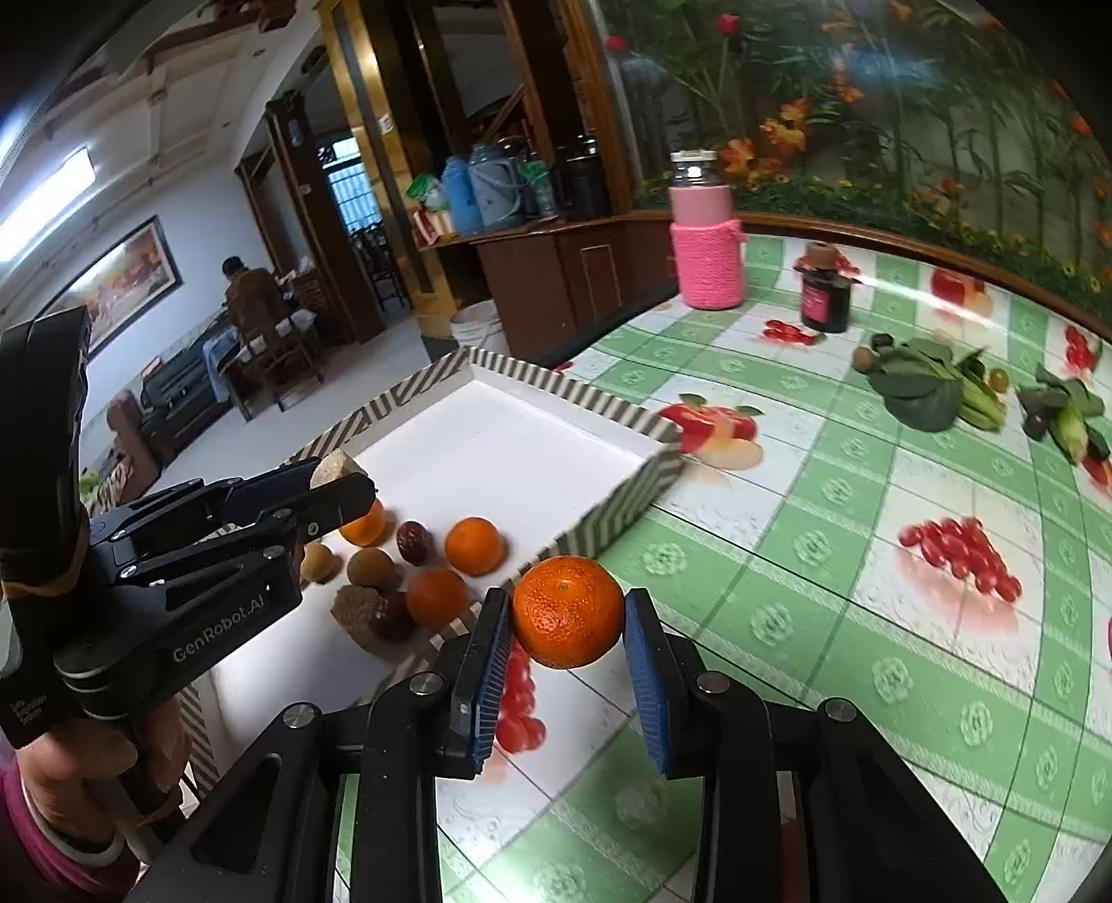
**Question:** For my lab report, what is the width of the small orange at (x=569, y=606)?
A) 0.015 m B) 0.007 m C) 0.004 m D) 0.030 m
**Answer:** D

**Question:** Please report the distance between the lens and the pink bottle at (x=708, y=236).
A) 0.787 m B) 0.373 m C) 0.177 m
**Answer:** B

